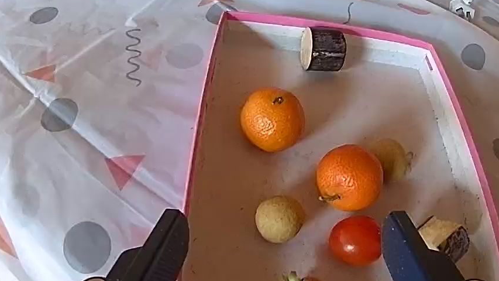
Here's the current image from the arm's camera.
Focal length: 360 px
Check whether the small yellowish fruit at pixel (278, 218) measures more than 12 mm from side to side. yes
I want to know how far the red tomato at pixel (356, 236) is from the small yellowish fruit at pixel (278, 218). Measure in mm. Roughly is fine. roughly 43 mm
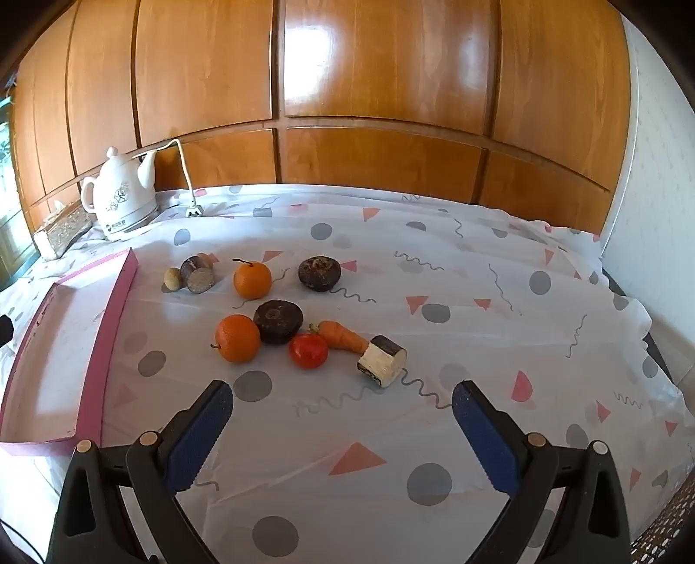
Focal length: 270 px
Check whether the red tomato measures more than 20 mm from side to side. yes
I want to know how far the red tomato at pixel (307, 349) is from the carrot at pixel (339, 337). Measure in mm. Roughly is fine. roughly 31 mm
